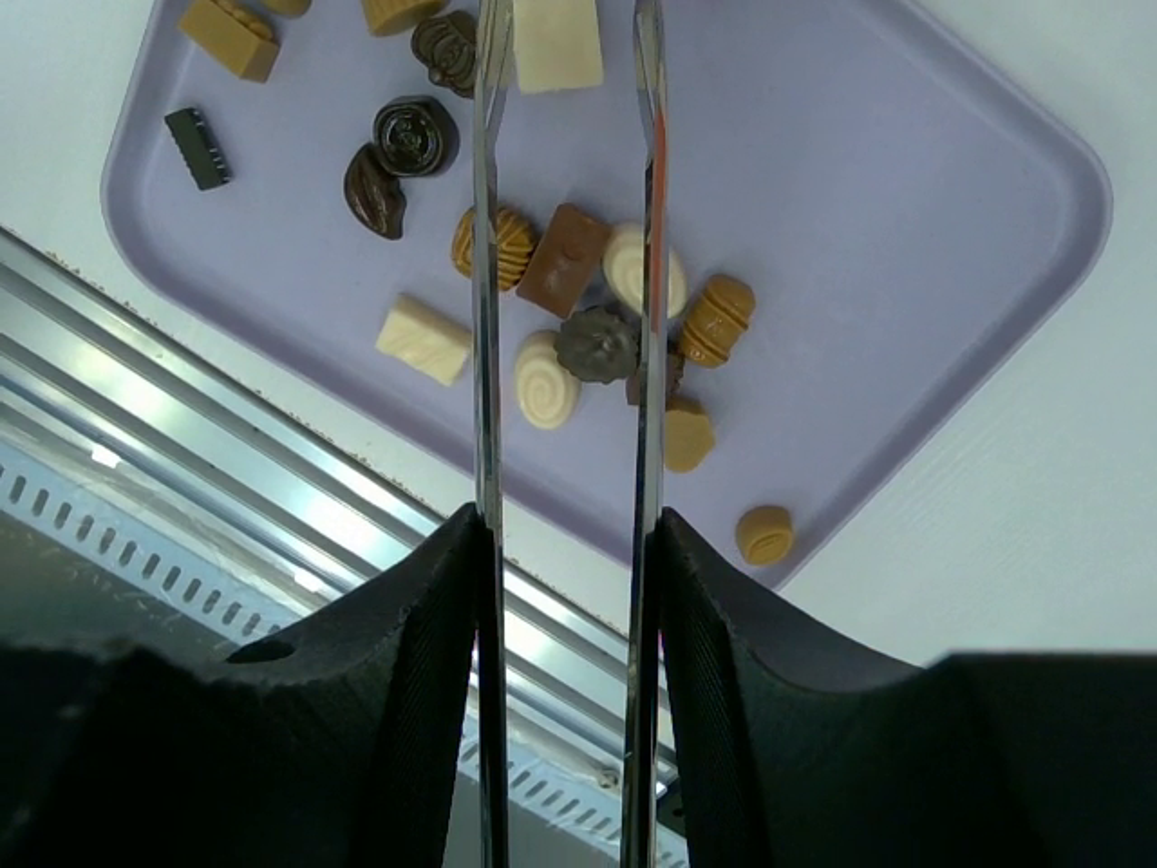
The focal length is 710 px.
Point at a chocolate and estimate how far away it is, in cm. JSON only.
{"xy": [568, 254], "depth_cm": 24.5}
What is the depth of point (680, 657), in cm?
10.3
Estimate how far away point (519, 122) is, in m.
0.242
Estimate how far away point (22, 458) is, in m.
0.318
